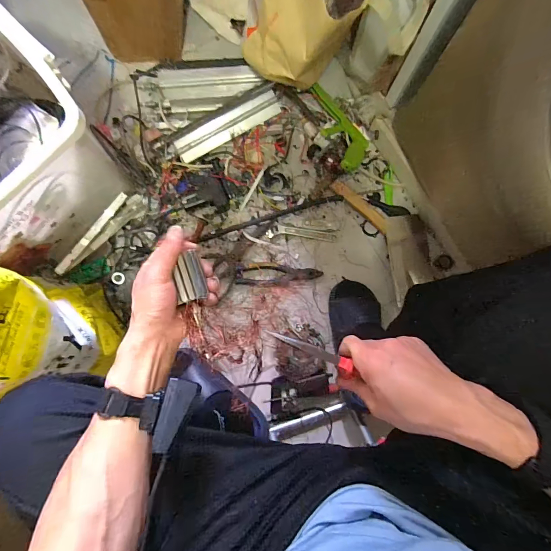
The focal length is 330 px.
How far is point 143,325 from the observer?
0.353 m

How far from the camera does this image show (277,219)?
0.795 metres

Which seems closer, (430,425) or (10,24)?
(430,425)

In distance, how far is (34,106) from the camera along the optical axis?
56.8 cm

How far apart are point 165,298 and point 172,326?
0.034 m

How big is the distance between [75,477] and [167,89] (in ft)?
2.719

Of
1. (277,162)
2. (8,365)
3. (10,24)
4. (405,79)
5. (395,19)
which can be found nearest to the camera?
(8,365)

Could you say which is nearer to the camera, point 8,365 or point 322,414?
point 8,365

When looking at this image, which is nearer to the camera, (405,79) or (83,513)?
(83,513)

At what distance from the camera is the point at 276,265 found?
2.576ft

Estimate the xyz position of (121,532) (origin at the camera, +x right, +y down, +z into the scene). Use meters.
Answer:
(-0.136, 0.226, 0.294)

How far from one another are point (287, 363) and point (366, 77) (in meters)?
0.666

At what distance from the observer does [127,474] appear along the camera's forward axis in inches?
12.25

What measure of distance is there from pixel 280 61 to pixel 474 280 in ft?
1.676

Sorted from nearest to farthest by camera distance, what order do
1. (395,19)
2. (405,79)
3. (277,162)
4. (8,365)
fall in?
1. (8,365)
2. (395,19)
3. (405,79)
4. (277,162)

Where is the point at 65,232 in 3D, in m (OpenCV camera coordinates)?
(-0.428, -0.088, 0.680)

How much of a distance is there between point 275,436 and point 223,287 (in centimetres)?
35.0

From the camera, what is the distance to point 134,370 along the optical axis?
1.123ft

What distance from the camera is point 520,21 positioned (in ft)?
1.333

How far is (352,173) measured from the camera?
2.696 ft

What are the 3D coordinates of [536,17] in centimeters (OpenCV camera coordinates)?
(30.1, -29.8, 38.5)

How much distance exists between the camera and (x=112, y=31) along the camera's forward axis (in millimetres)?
765

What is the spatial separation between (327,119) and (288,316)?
47.2cm
